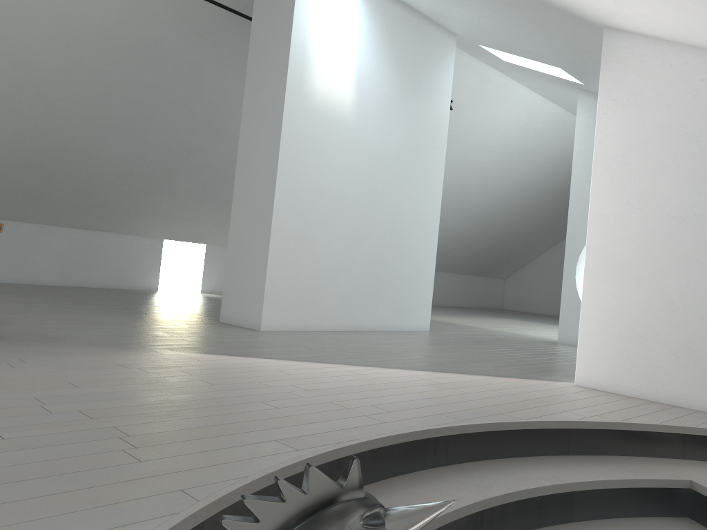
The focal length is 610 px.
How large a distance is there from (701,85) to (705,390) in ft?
6.40

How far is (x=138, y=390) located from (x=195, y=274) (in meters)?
21.7

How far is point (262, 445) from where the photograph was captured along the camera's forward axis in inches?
84.8

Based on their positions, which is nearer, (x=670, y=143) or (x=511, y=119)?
(x=670, y=143)

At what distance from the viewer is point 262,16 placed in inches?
250

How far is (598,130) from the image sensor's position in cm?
442

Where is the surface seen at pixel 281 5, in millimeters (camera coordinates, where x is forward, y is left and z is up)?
(6144, 724, 2425)

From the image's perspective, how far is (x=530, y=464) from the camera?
2.87 metres

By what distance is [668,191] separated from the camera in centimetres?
404

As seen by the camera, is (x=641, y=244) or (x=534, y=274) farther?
(x=534, y=274)

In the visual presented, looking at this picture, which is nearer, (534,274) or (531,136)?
(531,136)

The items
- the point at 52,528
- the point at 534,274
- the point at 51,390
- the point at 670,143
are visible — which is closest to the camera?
the point at 52,528

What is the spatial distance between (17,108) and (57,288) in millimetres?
2794

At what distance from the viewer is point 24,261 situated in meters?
9.05

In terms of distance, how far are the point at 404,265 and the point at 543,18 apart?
10.7 feet

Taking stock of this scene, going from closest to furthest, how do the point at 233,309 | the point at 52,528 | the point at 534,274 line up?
the point at 52,528
the point at 233,309
the point at 534,274

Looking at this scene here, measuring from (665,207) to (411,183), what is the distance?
3.63 m

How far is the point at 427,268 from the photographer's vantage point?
7.67m

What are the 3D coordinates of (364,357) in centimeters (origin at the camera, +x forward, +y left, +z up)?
(472, -8, -85)

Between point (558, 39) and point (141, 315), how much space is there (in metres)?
4.82

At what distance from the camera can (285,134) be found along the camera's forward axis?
5.97 meters

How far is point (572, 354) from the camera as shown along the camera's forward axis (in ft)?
21.6

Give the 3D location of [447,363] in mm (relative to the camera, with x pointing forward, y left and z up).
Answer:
(4845, -746, -924)
